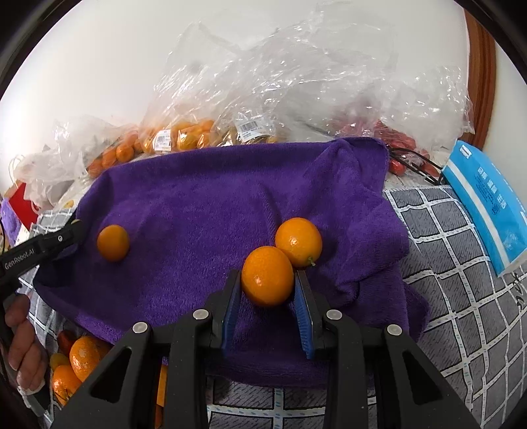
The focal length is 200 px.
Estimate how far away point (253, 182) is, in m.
0.21
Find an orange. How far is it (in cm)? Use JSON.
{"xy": [267, 279], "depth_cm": 10.3}
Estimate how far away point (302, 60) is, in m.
0.17
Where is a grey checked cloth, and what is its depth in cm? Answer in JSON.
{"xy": [440, 258], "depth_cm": 13.0}
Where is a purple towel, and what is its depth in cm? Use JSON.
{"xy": [194, 212], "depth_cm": 19.0}
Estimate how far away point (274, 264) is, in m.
0.11
